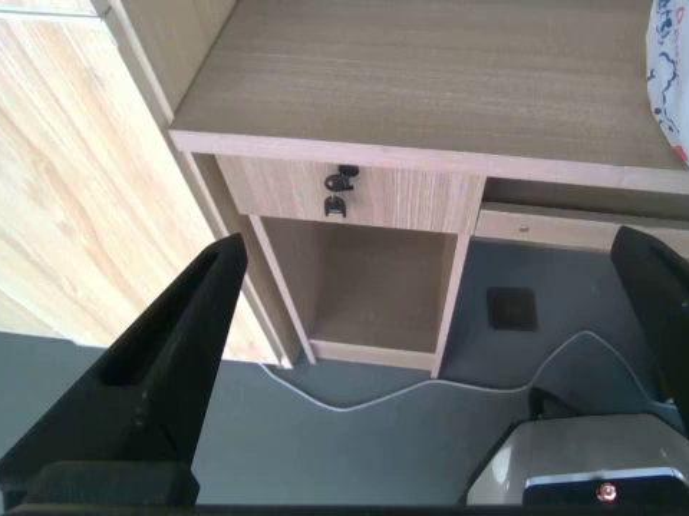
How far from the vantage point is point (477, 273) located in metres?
1.180

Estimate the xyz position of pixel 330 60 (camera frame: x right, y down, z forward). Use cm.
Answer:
(-1.4, -22.0, 53.6)

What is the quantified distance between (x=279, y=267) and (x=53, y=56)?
389 millimetres

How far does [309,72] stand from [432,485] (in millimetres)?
806

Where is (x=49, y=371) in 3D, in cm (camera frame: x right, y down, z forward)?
(-68.3, 26.7, 115.0)

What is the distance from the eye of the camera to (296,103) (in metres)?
0.499

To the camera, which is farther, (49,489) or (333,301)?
(333,301)

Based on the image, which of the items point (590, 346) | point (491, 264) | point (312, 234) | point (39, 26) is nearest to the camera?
point (39, 26)

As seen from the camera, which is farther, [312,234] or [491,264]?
[491,264]

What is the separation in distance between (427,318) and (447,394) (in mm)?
188

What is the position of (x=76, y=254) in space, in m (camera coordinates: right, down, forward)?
(-0.398, -0.005, 0.739)

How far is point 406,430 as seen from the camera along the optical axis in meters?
0.993

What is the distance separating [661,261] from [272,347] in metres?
0.870

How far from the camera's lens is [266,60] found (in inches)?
21.36

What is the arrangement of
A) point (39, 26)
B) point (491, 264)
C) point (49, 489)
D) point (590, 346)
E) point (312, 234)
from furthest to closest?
point (491, 264) > point (590, 346) > point (312, 234) > point (39, 26) > point (49, 489)

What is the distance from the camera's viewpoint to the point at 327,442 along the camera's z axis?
996 millimetres

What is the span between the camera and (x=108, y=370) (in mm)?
89

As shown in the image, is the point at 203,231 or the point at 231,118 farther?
the point at 203,231

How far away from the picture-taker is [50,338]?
1201 millimetres

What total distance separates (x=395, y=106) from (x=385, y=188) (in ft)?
0.289

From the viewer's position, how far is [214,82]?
528 mm

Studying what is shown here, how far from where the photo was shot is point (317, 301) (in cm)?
102.4

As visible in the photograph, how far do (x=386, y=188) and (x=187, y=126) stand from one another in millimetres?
215
